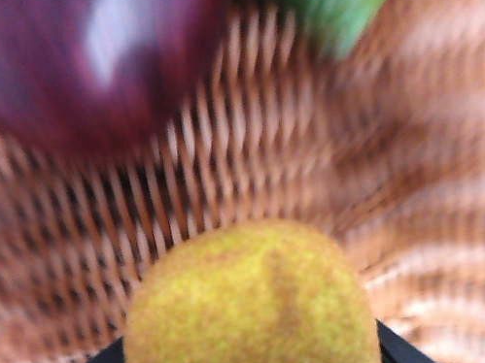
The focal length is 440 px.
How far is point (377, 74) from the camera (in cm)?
13.5
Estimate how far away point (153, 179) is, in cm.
14.4
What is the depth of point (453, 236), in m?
0.139
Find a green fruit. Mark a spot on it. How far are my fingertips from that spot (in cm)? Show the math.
Where the fingertips would meet: at (263, 324), depth ≈ 12.3 cm
Green fruit: at (251, 340), depth ≈ 8.9 cm
Ahead = object depth - fingertip depth = 8.9 - 12.3 = -3.4 cm
Right of the fingertips ≈ -0.3 cm
Down from the fingertips ≈ -0.5 cm
Straight-line distance = sqrt(ahead^2 + right^2 + down^2) = sqrt((-3.4)^2 + (-0.3)^2 + (-0.5)^2) = 3.4 cm
